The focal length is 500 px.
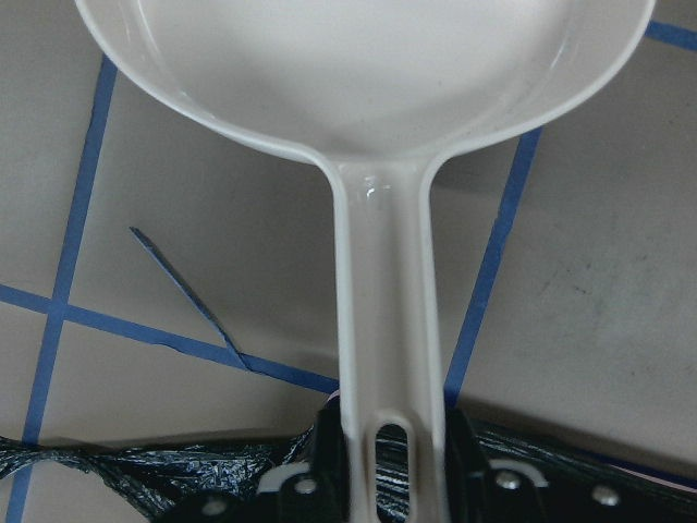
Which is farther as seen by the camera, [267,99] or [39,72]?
[39,72]

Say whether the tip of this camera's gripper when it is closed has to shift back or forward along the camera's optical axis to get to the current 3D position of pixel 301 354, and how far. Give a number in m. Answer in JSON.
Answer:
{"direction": "forward", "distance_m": 0.138}

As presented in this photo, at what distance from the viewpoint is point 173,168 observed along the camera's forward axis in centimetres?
29.0

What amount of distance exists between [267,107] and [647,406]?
269 millimetres

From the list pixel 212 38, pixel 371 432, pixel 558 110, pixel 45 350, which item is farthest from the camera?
pixel 45 350

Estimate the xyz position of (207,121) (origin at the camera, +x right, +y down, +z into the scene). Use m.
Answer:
(-0.048, -0.047, 0.168)

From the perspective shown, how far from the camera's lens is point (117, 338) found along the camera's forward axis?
0.301 m

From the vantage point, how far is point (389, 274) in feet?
0.518

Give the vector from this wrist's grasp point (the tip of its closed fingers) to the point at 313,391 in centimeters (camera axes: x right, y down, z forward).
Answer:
(-3.5, 1.9, 14.0)

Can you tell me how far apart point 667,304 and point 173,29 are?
0.957 feet

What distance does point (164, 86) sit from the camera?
18.4 cm

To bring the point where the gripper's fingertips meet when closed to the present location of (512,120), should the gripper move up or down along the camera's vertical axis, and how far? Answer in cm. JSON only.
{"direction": "up", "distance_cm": 11.0}

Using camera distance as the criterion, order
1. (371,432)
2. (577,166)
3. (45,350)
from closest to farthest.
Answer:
(371,432)
(577,166)
(45,350)

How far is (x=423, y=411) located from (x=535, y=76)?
6.00 inches

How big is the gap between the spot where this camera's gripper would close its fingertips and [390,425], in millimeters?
11

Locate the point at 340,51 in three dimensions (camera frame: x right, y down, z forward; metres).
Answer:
(-0.005, -0.094, 0.223)

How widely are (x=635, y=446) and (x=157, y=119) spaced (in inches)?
13.25

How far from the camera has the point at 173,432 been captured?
12.04 inches

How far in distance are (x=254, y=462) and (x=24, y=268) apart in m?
0.178

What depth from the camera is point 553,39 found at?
213 mm

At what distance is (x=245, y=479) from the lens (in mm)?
290

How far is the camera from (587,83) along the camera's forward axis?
0.573 ft

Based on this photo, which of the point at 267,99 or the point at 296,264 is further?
the point at 296,264

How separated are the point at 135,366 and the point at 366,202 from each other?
0.690 ft

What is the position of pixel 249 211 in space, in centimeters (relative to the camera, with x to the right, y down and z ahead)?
(-5.8, -3.0, 29.1)

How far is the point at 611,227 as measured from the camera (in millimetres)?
284

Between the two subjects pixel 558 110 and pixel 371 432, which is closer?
pixel 371 432
